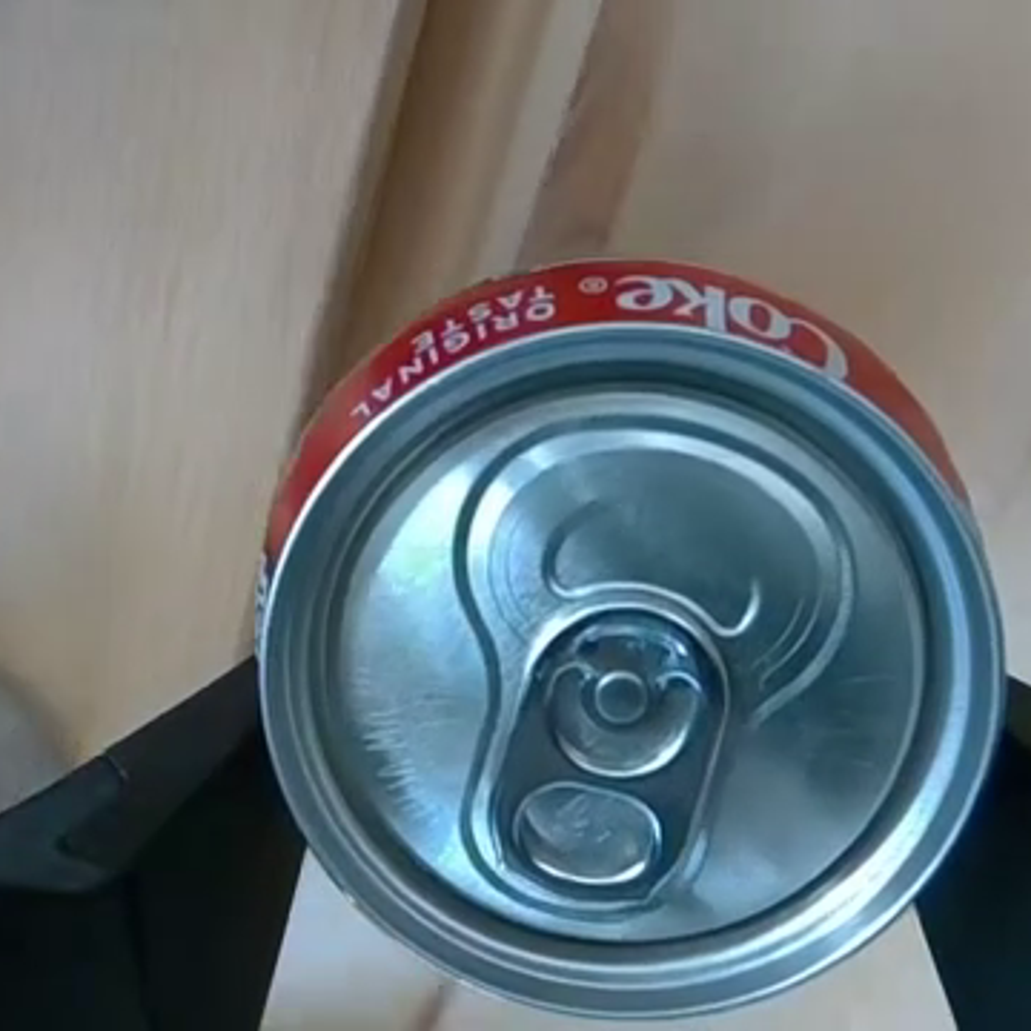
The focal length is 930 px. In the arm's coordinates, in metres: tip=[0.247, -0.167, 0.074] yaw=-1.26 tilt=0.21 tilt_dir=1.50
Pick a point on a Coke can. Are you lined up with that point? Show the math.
Coke can: at (634, 668)
Spot straight below the gripper: (576, 684)
Error right in the picture ≈ 0.008 m
Error up in the picture ≈ 0.017 m
Picture right, in the arm's axes = (cos(yaw), sin(yaw)) = (cos(-1.26), sin(-1.26)) = (0.306, -0.952)
Picture up, in the arm's axes = (-sin(yaw), cos(yaw)) = (0.952, 0.306)
Move = error right · picture right + error up · picture up = 0.008 · (0.306, -0.952) + 0.017 · (0.952, 0.306) = (0.019, -0.002) m
Goal = tip + move = (0.247, -0.167) + (0.019, -0.002) = (0.266, -0.169) m
Distance to move = √(0.019² + (-0.002)²) = 0.019 m
Lined up (within 0.02 m)? 0.019 < 0.02, so yes
